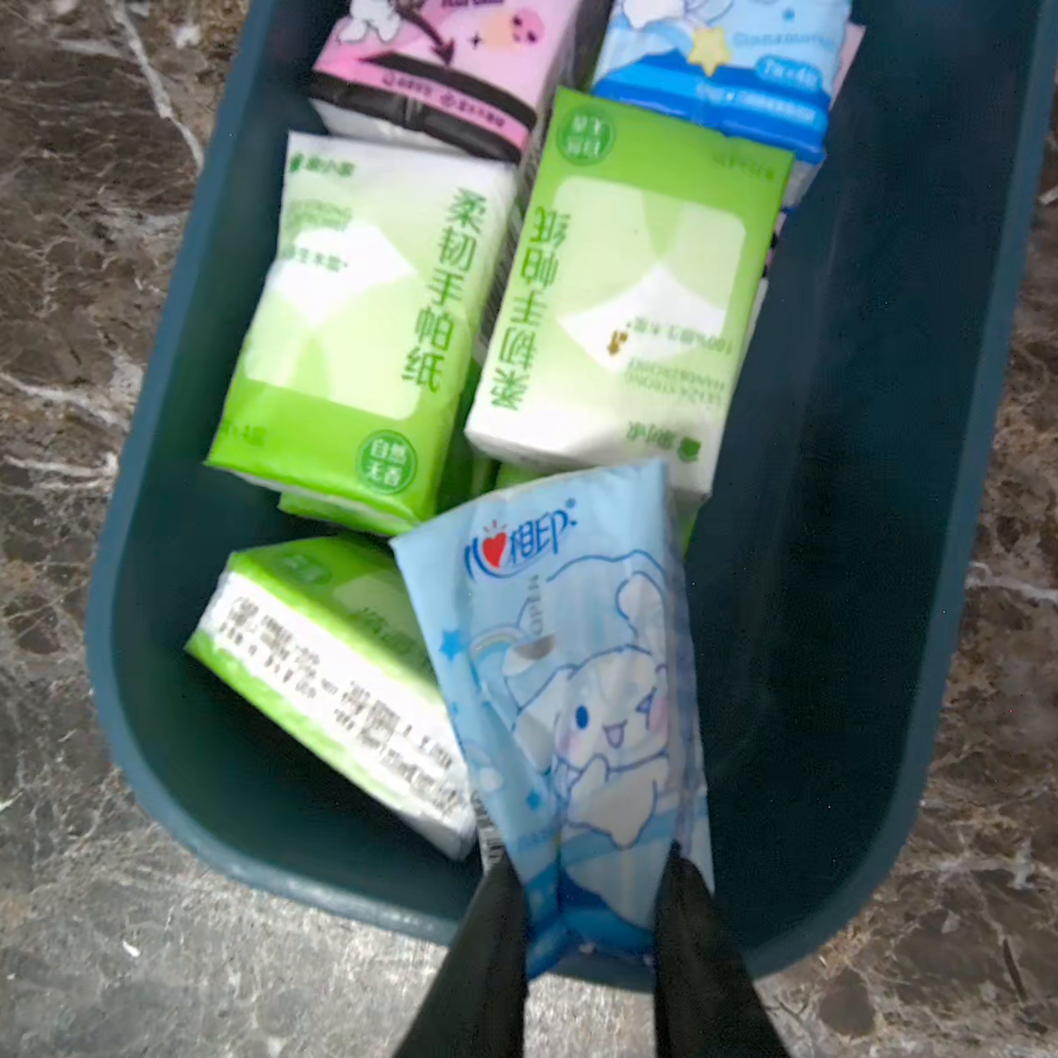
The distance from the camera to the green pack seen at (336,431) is 123 millimeters.
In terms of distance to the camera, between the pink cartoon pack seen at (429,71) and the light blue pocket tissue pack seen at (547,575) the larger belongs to the pink cartoon pack.
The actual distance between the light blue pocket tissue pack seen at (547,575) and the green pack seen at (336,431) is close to 57 millimeters.
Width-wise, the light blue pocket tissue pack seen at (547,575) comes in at 39 millimeters.
